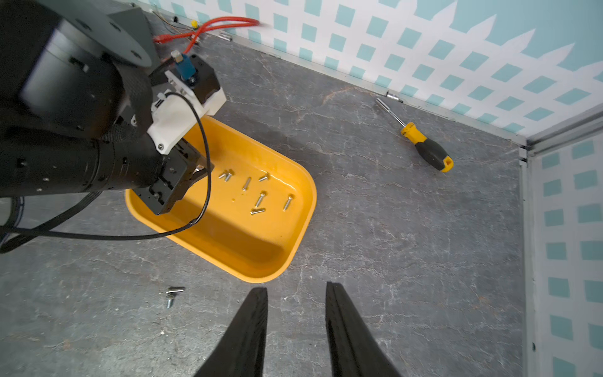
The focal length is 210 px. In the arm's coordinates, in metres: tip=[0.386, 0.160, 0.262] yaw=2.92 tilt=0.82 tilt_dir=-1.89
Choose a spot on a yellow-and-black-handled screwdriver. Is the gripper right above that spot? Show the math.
Yellow-and-black-handled screwdriver: at (430, 150)
Spot straight below the gripper: (282, 276)
Error right in the picture ≈ 0.269 m
Error up in the picture ≈ 0.205 m
Picture right, in the arm's axes = (cos(yaw), sin(yaw)) = (cos(2.92), sin(2.92)) = (-0.976, 0.220)
Picture up, in the arm's axes = (-sin(yaw), cos(yaw)) = (-0.220, -0.976)
Move = error right × picture right + error up × picture up = 0.269 × (-0.976, 0.220) + 0.205 × (-0.220, -0.976) = (-0.308, -0.141) m
Target = tip + move = (0.386, 0.160) + (-0.308, -0.141) = (0.078, 0.019) m
Distance to move = √((-0.308)² + (-0.141)²) = 0.339 m
Lined up (within 0.02 m)? 0.339 ≥ 0.02, so no
